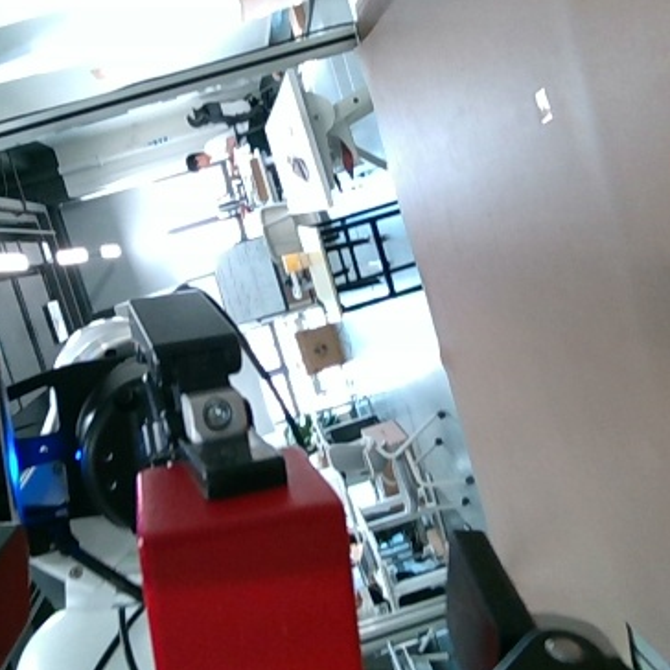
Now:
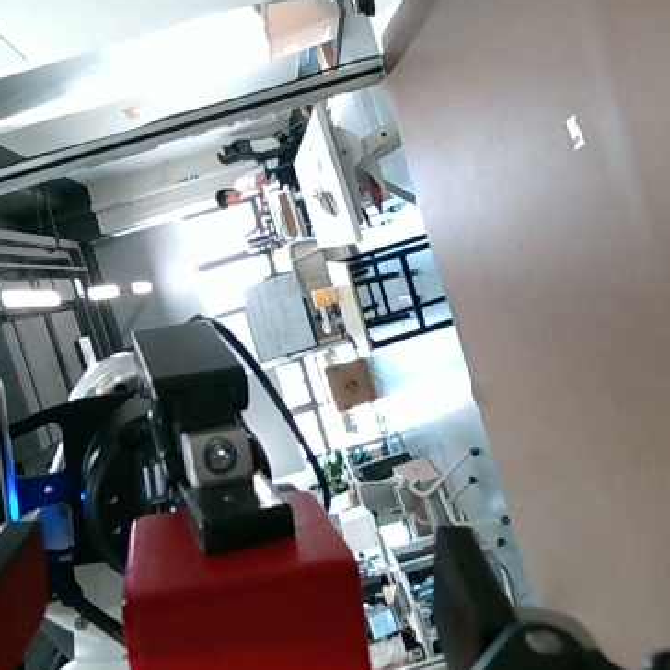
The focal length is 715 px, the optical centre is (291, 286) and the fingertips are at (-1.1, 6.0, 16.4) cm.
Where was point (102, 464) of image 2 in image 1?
[98, 425]
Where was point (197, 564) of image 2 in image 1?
[201, 508]
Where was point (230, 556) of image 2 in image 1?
[230, 501]
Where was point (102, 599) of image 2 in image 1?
[98, 548]
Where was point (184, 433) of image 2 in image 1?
[184, 394]
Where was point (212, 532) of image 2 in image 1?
[214, 481]
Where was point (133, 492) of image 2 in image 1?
[129, 450]
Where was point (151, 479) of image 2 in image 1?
[150, 437]
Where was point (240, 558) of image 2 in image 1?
[239, 503]
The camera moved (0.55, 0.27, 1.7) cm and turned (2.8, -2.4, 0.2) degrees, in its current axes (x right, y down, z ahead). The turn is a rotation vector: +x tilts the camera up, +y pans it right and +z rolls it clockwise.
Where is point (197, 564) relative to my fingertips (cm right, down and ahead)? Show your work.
Match in image 1: (201, 508)
Lens distortion: small
With the camera's turn undone = (201, 508) rotated by (-2.8, 2.4, -0.2) degrees = (231, 546)
Disparity in x = 231 − 197 = 34 px
Pixels from centre = 231 − 291 = -60 px
Depth = (focal length × move right − pixels from centre × move ahead) / disparity = (715 × 0.55 − (-60) × 1.7) / 34 = (393.25 − (-102)) / 34 = 495.25 / 34 = 14.6 cm
Right of the camera = (x − centre x) × depth / focal length = (197 − 291) × 14.6 / 715 = -1.9 cm
Down from the camera = (y − centre y) × depth / focal length = (564 − 286) × 14.6 / 715 = 5.7 cm
From the fingertips = (right, down, depth) − fingertips = (-1.9, 5.7, 14.6) − (-1.1, 6.0, 16.4) = (-0.8, -0.3, -1.8) cm
If I closed now, would that point be between the fingertips? yes
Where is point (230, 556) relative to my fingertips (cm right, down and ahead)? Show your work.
Match in image 1: (230, 501)
Lens distortion: small
With the camera's turn undone = (230, 501) rotated by (-2.8, 2.4, -0.2) degrees = (260, 539)
Disparity in x = 260 − 230 = 30 px
Pixels from centre = 260 − 291 = -31 px
Depth = (focal length × move right − pixels from centre × move ahead) / disparity = (715 × 0.55 − (-31) × 1.7) / 30 = (393.25 − (-52.7)) / 30 = 445.95 / 30 = 14.9 cm
Right of the camera = (x − centre x) × depth / focal length = (230 − 291) × 14.9 / 715 = -1.3 cm
Down from the camera = (y − centre y) × depth / focal length = (556 − 286) × 14.9 / 715 = 5.6 cm
From the fingertips = (right, down, depth) − fingertips = (-1.3, 5.6, 14.9) − (-1.1, 6.0, 16.4) = (-0.2, -0.4, -1.5) cm
If I closed now, would that point be between the fingertips? yes
